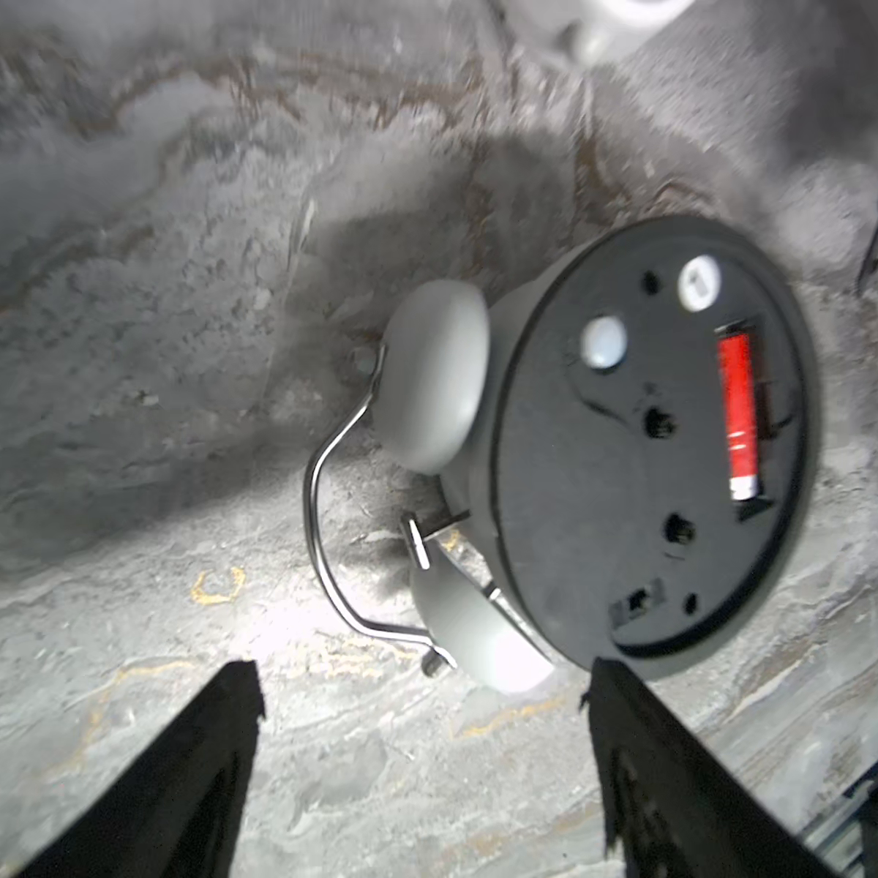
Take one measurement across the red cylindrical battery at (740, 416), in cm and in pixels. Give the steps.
Real size ≈ 4.7 cm
Edges: (733, 331), (748, 500)
Apparent size = √((748 - 733)² + (500 - 331)²) = 170 px
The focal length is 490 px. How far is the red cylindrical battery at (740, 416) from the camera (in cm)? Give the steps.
Depth = focal length · real size / apparent size = 490 · 4.7 / 170 = 13.5 cm
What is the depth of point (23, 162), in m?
0.12
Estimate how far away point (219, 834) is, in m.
0.08
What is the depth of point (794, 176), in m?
0.22
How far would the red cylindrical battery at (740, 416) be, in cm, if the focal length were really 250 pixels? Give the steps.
Depth = focal length · real size / apparent size = 250 · 4.7 / 170 = 6.9 cm
